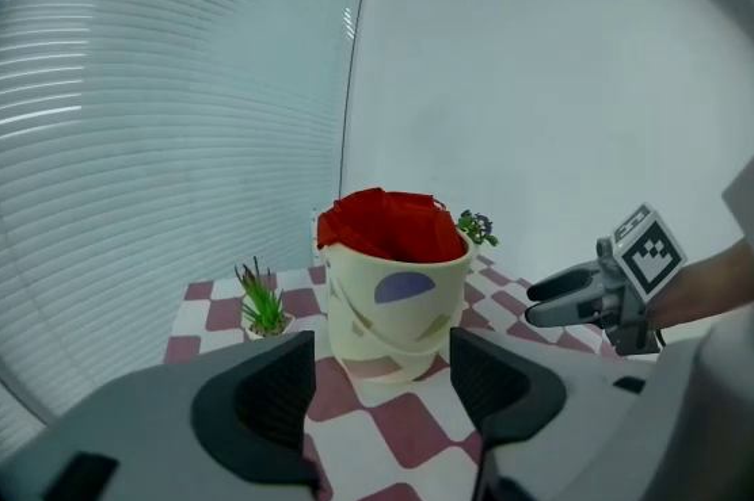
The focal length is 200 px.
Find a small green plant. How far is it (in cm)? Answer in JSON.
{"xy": [476, 225], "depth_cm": 54.0}
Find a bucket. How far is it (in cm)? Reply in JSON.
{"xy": [392, 312], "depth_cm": 18.5}
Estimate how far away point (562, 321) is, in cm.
17.6
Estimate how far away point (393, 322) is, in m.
0.190
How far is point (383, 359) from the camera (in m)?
0.212
